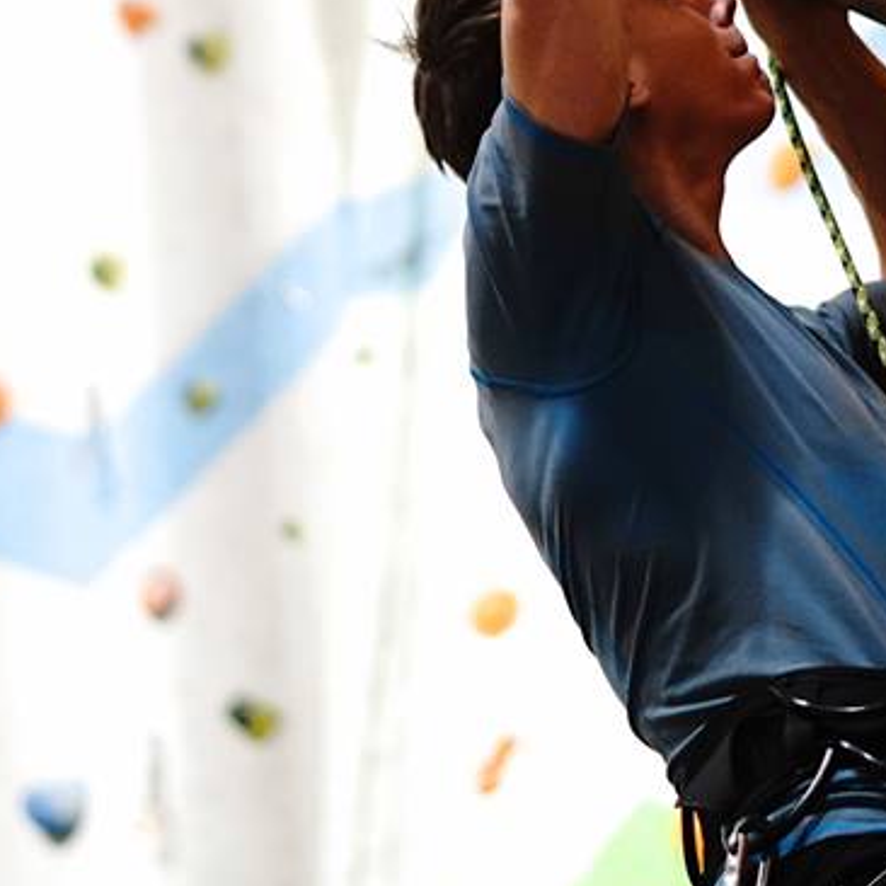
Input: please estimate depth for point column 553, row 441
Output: Approximately 325.4 centimetres.
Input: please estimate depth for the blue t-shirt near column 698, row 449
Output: Approximately 325.6 centimetres.
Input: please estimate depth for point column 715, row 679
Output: Approximately 320.4 centimetres.
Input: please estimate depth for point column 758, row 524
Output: Approximately 323.8 centimetres.
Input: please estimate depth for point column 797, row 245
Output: Approximately 485.2 centimetres.
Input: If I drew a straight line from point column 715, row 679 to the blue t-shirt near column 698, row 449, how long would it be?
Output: Estimated: 18.4 centimetres.
